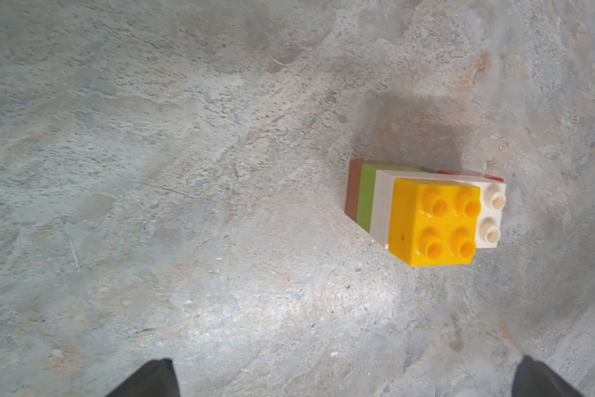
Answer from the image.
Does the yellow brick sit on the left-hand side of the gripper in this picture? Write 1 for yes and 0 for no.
0

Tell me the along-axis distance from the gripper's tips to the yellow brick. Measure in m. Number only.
0.060

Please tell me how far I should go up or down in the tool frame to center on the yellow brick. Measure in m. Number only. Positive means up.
0.008

